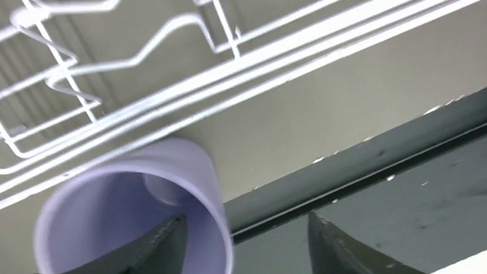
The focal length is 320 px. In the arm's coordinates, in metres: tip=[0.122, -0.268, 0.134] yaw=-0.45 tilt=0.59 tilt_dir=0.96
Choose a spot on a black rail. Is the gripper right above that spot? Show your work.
Black rail: at (370, 188)
Where the gripper would land: (232, 161)
Gap right in the picture ≈ 0.123 m
Gap up in the picture ≈ -0.029 m
Picture right, in the arm's axes = (cos(yaw), sin(yaw)) = (cos(-0.45), sin(-0.45)) = (0.900, -0.435)
Picture up, in the arm's axes = (-sin(yaw), cos(yaw)) = (0.435, 0.900)
Move = gap right * picture right + gap up * picture up = 0.123 * (0.900, -0.435) + (-0.029) * (0.435, 0.900) = (0.098, -0.080) m
New position = tip + move = (0.122, -0.268) + (0.098, -0.080) = (0.220, -0.348) m
Distance to move = sqrt(0.098^2 + (-0.080)^2) = 0.127 m
Lined up (within 0.02 m)? 0.127 >= 0.02, so no
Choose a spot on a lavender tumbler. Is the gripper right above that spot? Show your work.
Lavender tumbler: at (127, 228)
Where the gripper would land: (232, 161)
Gap right in the picture ≈ -0.076 m
Gap up in the picture ≈ -0.032 m
Picture right, in the arm's axes = (cos(yaw), sin(yaw)) = (cos(-0.45), sin(-0.45)) = (0.900, -0.435)
Picture up, in the arm's axes = (-sin(yaw), cos(yaw)) = (0.435, 0.900)
Move = gap right * picture right + gap up * picture up = -0.076 * (0.900, -0.435) + (-0.032) * (0.435, 0.900) = (-0.082, 0.004) m
New position = tip + move = (0.122, -0.268) + (-0.082, 0.004) = (0.040, -0.264) m
Distance to move = sqrt((-0.082)^2 + 0.004^2) = 0.082 m
Lined up (within 0.02 m)? 0.082 >= 0.02, so no
